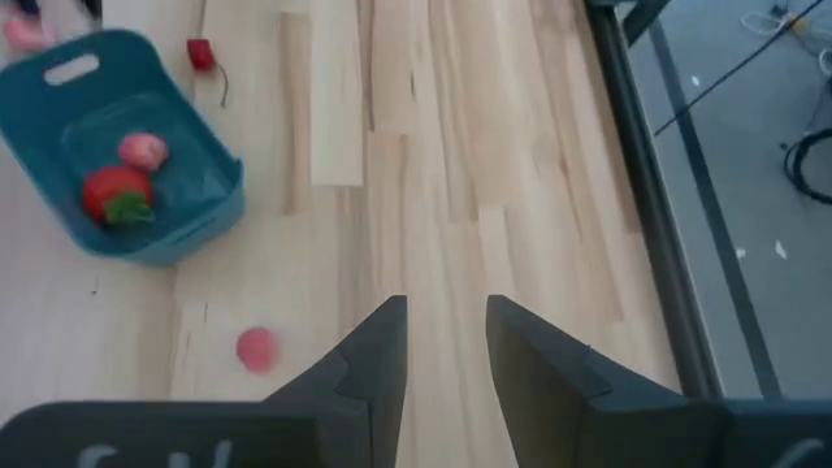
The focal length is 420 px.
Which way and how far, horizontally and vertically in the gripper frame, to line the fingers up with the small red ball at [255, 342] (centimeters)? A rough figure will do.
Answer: 11 centimeters left, 11 centimeters down.
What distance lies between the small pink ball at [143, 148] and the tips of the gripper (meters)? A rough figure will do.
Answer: 0.29 meters.
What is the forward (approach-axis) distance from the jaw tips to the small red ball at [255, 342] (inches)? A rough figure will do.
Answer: 5 inches.
